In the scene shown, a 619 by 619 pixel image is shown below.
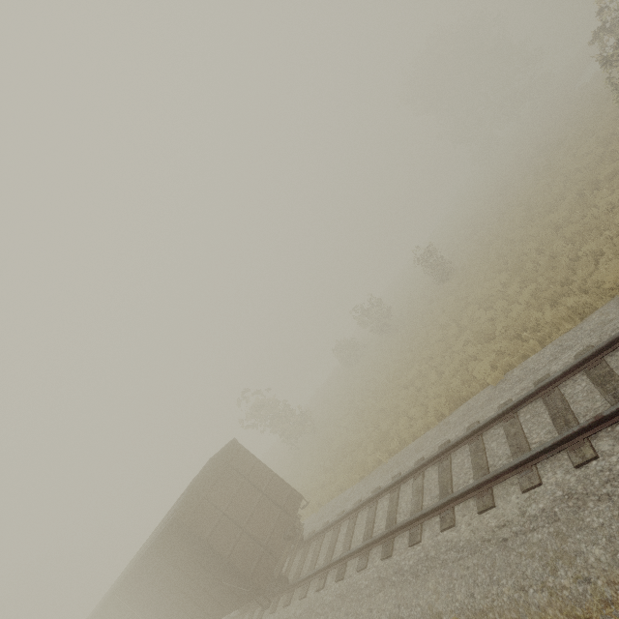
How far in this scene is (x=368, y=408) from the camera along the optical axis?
17.6m

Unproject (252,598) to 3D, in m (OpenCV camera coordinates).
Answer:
(-1.80, 9.17, 9.83)

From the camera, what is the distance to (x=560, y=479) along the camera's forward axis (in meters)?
5.33

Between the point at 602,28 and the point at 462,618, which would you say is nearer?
the point at 462,618

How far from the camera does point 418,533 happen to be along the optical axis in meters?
7.27

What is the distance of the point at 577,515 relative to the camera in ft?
16.0

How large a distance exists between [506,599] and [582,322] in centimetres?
631

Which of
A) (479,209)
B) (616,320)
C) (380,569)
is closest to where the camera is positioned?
(616,320)

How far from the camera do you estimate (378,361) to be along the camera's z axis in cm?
2397

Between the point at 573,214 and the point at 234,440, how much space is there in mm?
16429

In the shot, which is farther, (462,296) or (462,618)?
(462,296)

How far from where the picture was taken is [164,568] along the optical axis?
11359mm

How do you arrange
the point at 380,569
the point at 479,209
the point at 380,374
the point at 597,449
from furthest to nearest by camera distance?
1. the point at 479,209
2. the point at 380,374
3. the point at 380,569
4. the point at 597,449

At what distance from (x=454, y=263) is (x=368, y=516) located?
19.3m

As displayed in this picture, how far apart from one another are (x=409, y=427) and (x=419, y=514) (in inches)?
210

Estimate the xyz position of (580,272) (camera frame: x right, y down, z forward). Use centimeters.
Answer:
(825, -113, 941)

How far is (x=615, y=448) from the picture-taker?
4914 mm

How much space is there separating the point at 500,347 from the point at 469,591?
7.46 metres

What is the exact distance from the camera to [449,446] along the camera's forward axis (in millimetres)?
8195

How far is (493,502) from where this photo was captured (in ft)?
20.1

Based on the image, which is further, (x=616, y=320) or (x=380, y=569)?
(x=380, y=569)
